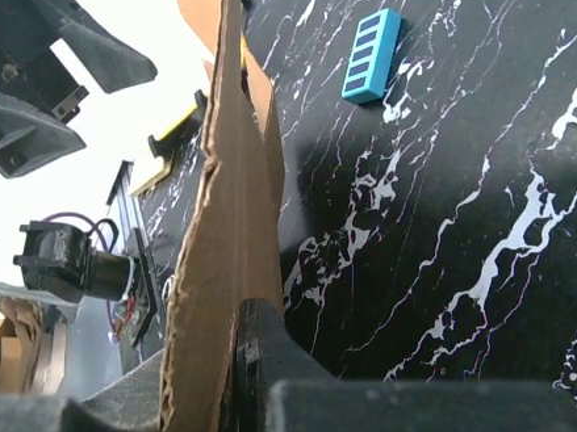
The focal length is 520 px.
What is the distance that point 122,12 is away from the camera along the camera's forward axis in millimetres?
805

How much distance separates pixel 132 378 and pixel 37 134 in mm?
284

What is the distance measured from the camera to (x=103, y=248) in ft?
2.923

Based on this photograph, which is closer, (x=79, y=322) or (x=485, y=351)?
(x=485, y=351)

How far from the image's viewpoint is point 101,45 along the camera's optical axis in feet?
1.225

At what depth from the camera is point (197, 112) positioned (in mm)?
669

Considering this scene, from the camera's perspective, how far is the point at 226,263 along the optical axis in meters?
0.100

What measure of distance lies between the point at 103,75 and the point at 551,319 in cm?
34.3

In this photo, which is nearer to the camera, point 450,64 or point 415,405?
point 415,405

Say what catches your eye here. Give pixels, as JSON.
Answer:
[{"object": "sheet", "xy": [225, 206]}]

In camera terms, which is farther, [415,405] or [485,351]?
[485,351]

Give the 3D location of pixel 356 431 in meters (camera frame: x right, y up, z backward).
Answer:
(0.004, -0.014, -0.033)

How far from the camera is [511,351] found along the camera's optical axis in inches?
8.69

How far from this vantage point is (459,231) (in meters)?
0.264

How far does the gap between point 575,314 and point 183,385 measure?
18.0 cm

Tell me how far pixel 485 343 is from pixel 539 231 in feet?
0.178

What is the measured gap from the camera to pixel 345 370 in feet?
0.995

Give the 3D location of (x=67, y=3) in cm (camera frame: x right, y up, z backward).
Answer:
(-16.0, 15.3, -37.4)
